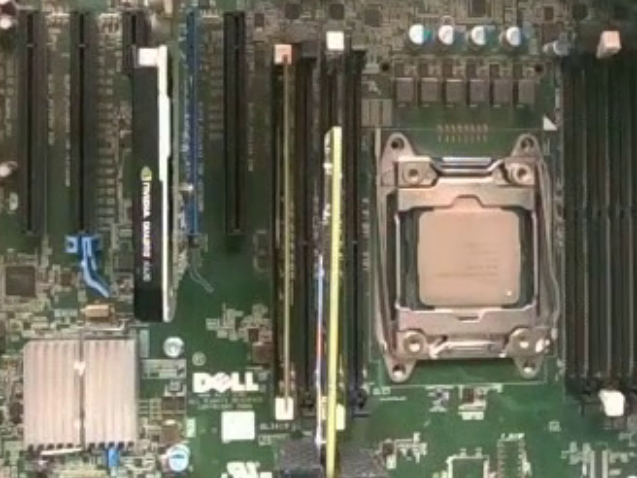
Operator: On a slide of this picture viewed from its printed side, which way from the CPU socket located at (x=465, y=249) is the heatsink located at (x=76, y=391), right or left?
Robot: Left
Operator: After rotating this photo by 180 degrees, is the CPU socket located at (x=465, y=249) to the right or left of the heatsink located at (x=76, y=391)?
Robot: Left
